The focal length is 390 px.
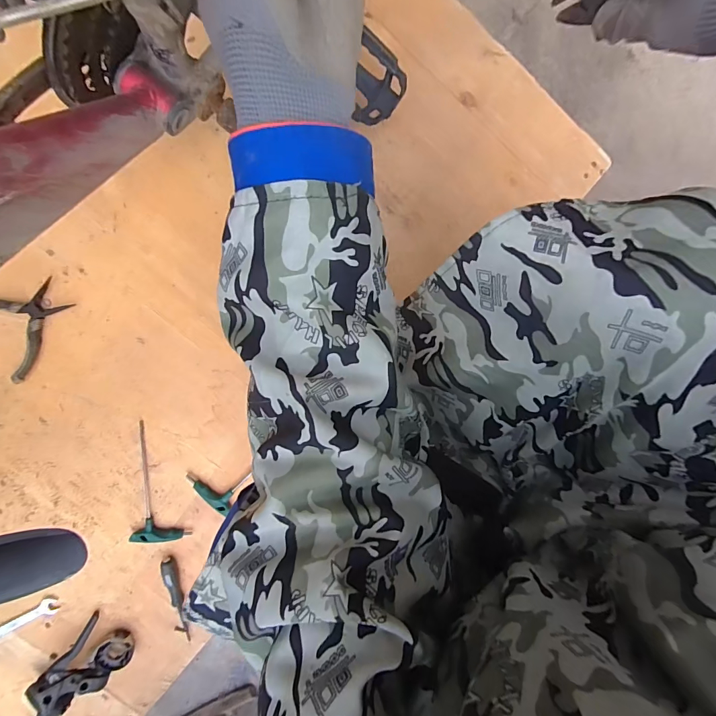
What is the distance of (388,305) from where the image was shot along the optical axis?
0.838ft

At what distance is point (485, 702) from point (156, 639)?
0.659m

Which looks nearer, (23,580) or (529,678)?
(529,678)

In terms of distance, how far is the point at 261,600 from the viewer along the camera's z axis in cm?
22.5

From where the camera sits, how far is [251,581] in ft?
0.761

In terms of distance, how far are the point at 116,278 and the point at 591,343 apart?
574 mm

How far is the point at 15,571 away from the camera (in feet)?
1.125

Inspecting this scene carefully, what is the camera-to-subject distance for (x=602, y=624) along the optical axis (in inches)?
8.45

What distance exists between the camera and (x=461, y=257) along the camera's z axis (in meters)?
0.255

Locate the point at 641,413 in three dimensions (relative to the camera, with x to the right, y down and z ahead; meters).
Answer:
(0.176, 0.035, 0.247)

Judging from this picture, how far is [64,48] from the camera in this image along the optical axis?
1.056 feet

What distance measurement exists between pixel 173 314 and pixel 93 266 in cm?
12.5

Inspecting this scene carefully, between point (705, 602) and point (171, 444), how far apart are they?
23.35 inches

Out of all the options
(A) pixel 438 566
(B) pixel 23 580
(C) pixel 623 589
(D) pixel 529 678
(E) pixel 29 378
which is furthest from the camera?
(E) pixel 29 378

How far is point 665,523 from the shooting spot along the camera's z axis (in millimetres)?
280

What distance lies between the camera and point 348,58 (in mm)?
213

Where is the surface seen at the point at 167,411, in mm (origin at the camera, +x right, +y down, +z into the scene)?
(-284, 80, 571)

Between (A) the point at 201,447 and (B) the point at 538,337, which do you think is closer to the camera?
(B) the point at 538,337

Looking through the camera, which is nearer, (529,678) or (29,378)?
(529,678)

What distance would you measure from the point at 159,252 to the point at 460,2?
0.531 m

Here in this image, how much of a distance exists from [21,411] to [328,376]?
1.885ft

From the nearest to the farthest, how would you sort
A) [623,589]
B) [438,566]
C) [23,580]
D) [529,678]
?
[529,678] → [623,589] → [438,566] → [23,580]

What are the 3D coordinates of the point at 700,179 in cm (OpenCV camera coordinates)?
(51.9, -27.1, 61.0)
